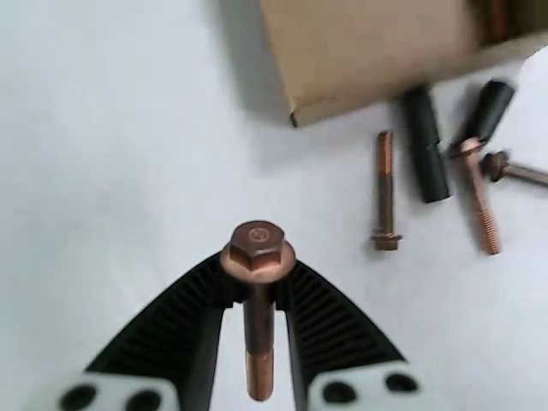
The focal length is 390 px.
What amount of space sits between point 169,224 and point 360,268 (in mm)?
134

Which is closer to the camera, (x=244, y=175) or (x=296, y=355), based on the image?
(x=296, y=355)

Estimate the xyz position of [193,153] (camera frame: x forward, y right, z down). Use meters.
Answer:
(0.262, -0.054, -0.035)

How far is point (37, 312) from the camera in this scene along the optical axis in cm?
28.7

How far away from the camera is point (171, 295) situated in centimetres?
10.4

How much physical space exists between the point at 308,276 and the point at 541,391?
229 mm

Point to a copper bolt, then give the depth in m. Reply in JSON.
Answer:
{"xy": [258, 253], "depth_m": 0.112}

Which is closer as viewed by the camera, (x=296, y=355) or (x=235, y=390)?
(x=296, y=355)

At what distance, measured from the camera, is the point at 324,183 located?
254mm

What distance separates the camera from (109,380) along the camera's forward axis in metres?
0.074

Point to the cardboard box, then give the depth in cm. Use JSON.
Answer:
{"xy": [368, 51], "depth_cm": 24.0}

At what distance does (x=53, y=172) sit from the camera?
276mm

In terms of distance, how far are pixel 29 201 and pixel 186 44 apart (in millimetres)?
160

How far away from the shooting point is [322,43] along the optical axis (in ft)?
0.797

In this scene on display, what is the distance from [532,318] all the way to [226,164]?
0.220 meters

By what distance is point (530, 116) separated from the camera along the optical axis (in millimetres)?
236

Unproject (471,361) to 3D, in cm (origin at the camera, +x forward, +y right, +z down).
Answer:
(25.1, 12.8, 10.2)

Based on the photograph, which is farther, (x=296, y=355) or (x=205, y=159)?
(x=205, y=159)

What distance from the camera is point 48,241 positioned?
0.282 metres
